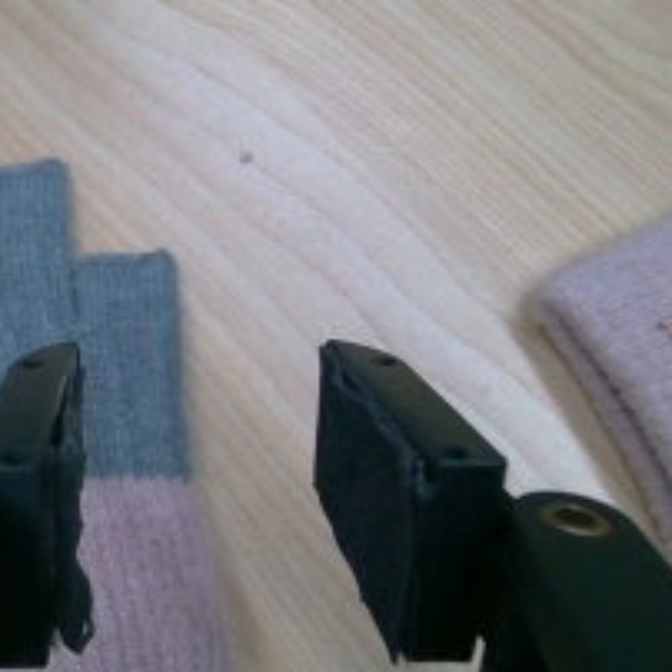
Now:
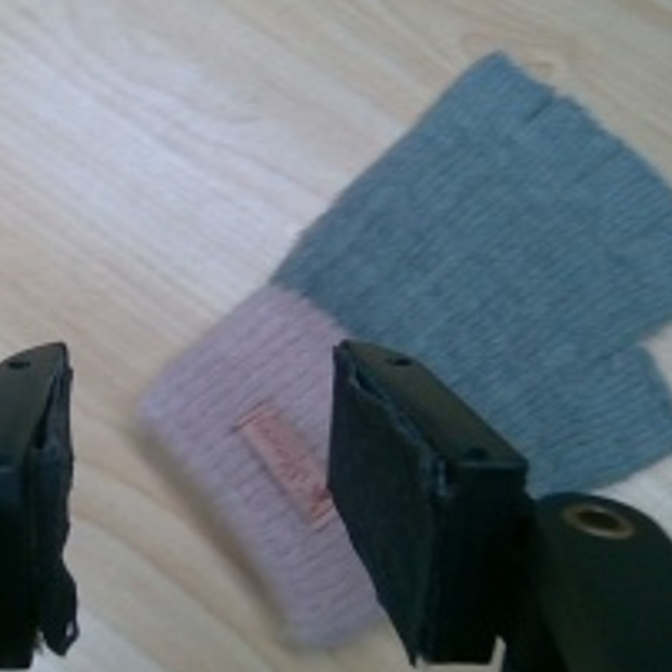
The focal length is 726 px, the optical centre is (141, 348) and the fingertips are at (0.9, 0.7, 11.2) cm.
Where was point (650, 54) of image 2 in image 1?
out of view
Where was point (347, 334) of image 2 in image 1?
out of view
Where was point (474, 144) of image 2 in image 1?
out of view
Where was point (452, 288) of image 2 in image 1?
out of view
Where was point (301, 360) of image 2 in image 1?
out of view
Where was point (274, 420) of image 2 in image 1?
out of view
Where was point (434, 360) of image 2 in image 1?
out of view
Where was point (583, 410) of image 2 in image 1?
out of view
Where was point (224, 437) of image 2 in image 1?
[650, 332]
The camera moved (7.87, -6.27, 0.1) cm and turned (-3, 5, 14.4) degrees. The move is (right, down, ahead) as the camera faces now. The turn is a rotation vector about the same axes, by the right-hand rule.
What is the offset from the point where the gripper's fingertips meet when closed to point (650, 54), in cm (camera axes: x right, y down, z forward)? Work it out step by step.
In image 1: out of view, so can't triangulate
Estimated depth ≈ 21.3 cm
Right of the camera ≈ 15.1 cm
Down from the camera ≈ -8.7 cm
From the fingertips = (right, down, depth) − fingertips = (15.1, -8.7, 21.3) − (0.9, 0.7, 11.2) = (14.2, -9.4, 10.1) cm
Between the fingers? no
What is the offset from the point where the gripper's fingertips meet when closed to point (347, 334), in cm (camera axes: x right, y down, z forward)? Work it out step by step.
In image 1: out of view, so can't triangulate
Estimated depth ≈ 18.6 cm
Right of the camera = (x − centre x) × depth / focal length = (347 − 141) × 18.6 / 726 = 5.3 cm
Down from the camera = (y − centre y) × depth / focal length = (334 − 348) × 18.6 / 726 = -0.4 cm
From the fingertips = (right, down, depth) − fingertips = (5.3, -0.4, 18.6) − (0.9, 0.7, 11.2) = (4.4, -1.1, 7.4) cm
Between the fingers? no
